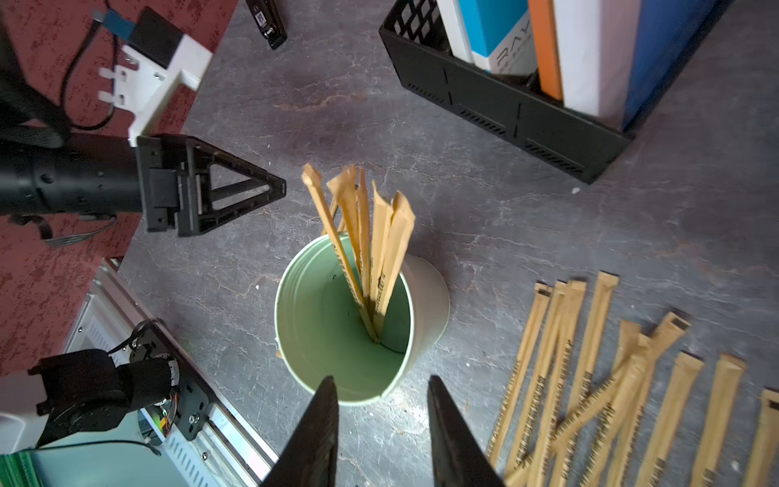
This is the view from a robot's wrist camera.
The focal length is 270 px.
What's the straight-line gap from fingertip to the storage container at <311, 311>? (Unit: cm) Something like 15.0 cm.
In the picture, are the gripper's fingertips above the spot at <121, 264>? No.
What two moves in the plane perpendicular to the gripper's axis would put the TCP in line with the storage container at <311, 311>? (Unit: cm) Shift 6.4 cm left and 6.7 cm down.
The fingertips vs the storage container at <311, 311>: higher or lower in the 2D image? The fingertips are lower in the 2D image.
